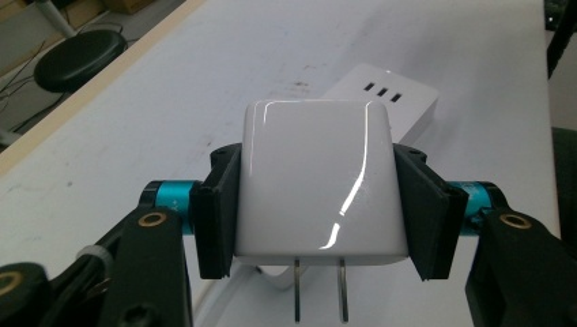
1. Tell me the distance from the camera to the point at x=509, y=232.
6.5cm
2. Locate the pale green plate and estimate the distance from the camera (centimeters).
pale green plate not found
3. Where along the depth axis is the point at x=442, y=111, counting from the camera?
28.6cm
